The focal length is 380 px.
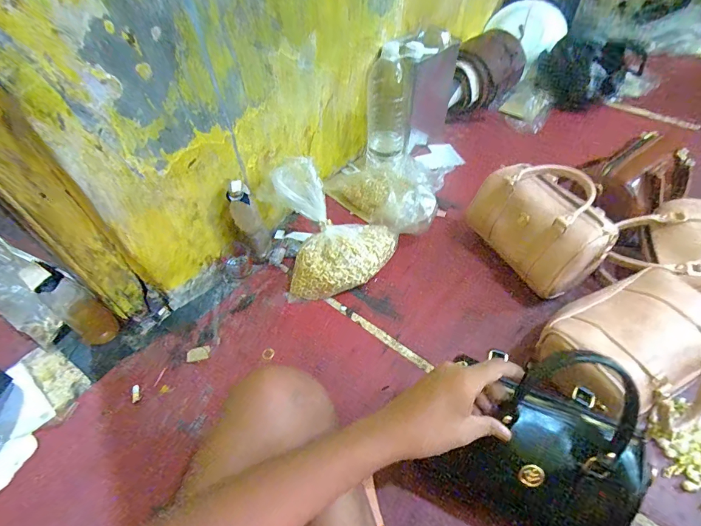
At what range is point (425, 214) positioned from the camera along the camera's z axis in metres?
0.722

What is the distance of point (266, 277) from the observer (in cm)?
73.7

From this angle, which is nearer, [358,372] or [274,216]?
[358,372]

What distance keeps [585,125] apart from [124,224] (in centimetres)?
114.9

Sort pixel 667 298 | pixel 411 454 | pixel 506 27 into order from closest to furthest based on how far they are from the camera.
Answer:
pixel 411 454 < pixel 667 298 < pixel 506 27

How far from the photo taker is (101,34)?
0.399 metres

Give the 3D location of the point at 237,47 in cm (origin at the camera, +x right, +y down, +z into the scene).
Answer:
(-16.7, -31.8, 55.5)

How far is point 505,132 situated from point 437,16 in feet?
1.189

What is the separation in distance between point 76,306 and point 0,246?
25.4cm

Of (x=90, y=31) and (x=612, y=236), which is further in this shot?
(x=612, y=236)

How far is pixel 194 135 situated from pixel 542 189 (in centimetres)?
56.1

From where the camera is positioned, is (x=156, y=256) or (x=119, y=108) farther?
(x=156, y=256)

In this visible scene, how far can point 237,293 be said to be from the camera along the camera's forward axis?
71.8 cm

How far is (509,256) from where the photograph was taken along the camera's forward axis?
0.676 m

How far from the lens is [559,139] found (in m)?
1.028

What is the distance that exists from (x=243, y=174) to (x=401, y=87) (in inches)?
14.55

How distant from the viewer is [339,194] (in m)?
0.880

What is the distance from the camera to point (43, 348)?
26.28 inches

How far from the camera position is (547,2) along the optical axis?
1.225m

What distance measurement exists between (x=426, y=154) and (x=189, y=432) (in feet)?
2.598

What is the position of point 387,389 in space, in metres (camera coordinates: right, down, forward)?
(0.059, 0.202, 0.601)

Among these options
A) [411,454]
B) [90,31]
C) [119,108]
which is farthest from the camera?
[119,108]

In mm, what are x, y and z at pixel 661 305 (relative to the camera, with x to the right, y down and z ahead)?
(439, 60, 531)
